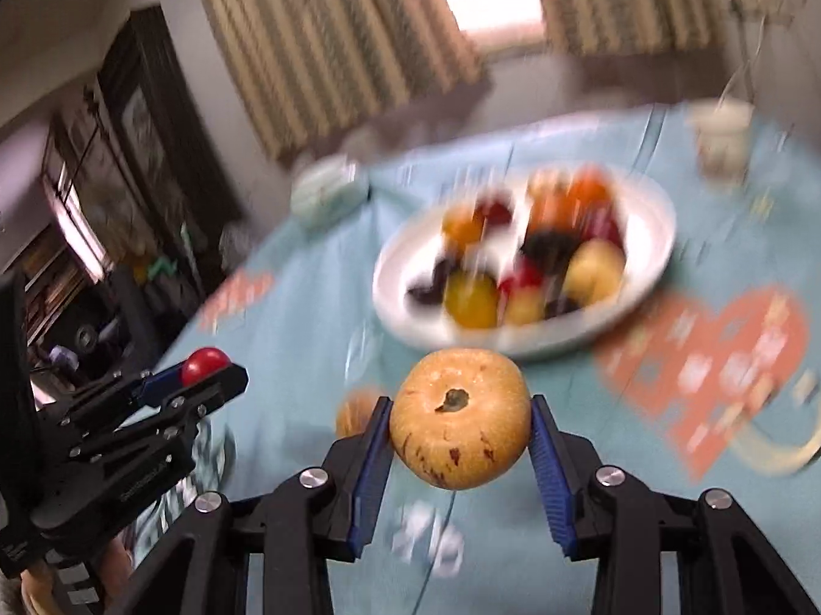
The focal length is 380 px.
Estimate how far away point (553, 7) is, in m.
0.67
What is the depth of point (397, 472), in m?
0.21
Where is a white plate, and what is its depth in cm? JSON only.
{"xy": [646, 209], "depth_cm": 28.6}
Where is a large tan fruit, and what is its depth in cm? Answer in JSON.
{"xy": [460, 414], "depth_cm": 10.3}
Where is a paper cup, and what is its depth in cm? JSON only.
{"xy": [720, 126], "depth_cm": 25.5}
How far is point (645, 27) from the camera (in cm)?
59.7
